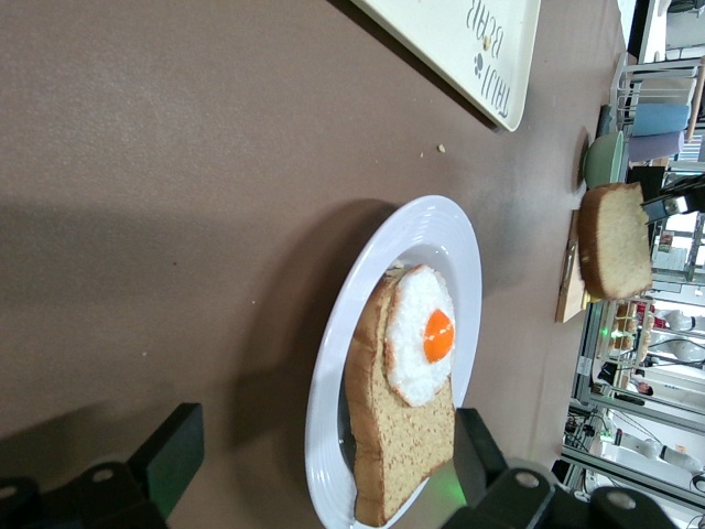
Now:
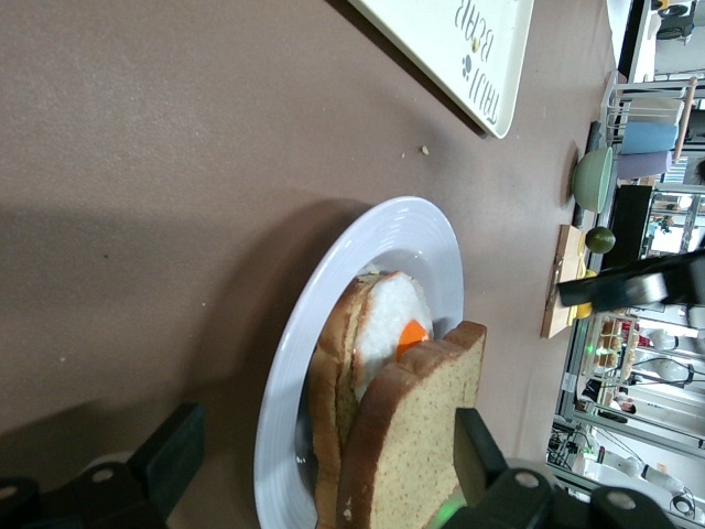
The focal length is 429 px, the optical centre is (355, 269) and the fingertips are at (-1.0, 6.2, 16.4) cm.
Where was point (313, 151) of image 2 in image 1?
[342, 158]
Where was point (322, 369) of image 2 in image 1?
[357, 357]
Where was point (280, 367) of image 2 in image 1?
[325, 355]
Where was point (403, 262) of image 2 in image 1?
[426, 256]
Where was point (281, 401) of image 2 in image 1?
[326, 386]
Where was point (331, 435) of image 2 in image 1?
[367, 417]
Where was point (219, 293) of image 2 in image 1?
[266, 292]
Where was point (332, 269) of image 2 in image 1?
[366, 267]
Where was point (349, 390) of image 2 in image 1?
[382, 376]
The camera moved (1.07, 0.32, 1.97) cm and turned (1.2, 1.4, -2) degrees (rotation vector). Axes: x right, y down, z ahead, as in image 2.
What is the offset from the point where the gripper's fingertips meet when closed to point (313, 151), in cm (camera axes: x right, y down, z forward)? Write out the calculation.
Match in image 1: (342, 158)
Lens distortion: small
With the camera's turn undone = (342, 158) rotated by (-1.2, -1.4, 2) degrees = (335, 167)
Shift in x = 335 - 313 = 22 px
Pixels from centre = 335 - 355 = -20 px
Depth = (focal length · move right - pixels from centre · move ahead) / shift = (429 · 1.07 - (-20) · 1.97) / 22 = (459.03 - (-39.4)) / 22 = 498.43 / 22 = 22.7 cm
Right of the camera = (x - centre x) · depth / focal length = (313 - 355) · 22.7 / 429 = -2.2 cm
Down from the camera = (y - centre y) · depth / focal length = (151 - 269) · 22.7 / 429 = -6.2 cm
Offset = (right, down, depth) - fingertips = (-2.2, -6.2, 22.7) - (-1.0, 6.2, 16.4) = (-1.2, -12.4, 6.3) cm
Would the fingertips close on that exact spot? no
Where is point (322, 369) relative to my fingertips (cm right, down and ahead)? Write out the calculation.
Match in image 1: (357, 357)
Lens distortion: small
With the camera's turn undone = (357, 357) rotated by (-1.2, -1.4, 2) degrees = (343, 366)
Shift in x = 343 - 322 = 21 px
Pixels from centre = 343 - 355 = -12 px
Depth = (focal length · move right - pixels from centre · move ahead) / shift = (429 · 1.07 - (-12) · 1.97) / 21 = (459.03 - (-23.64)) / 21 = 482.67 / 21 = 23.0 cm
Right of the camera = (x - centre x) · depth / focal length = (322 - 355) · 23.0 / 429 = -1.8 cm
Down from the camera = (y - centre y) · depth / focal length = (369 - 269) · 23.0 / 429 = 5.4 cm
Offset = (right, down, depth) - fingertips = (-1.8, 5.4, 23.0) - (-1.0, 6.2, 16.4) = (-0.8, -0.8, 6.6) cm
Would the fingertips close on that exact spot? no
